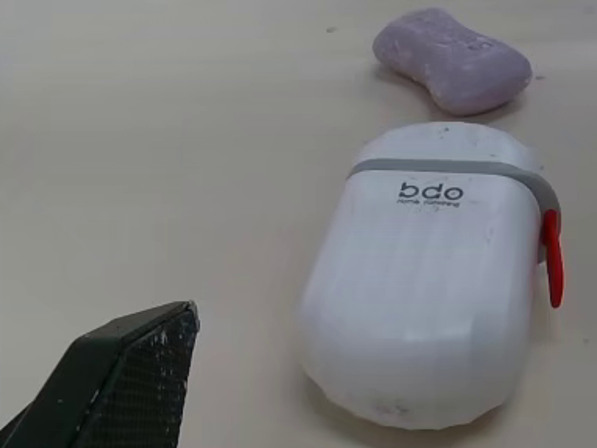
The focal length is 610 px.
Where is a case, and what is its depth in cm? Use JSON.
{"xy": [432, 289], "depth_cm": 15.1}
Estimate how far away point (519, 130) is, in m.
0.26
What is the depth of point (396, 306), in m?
0.15
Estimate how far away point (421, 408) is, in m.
0.15
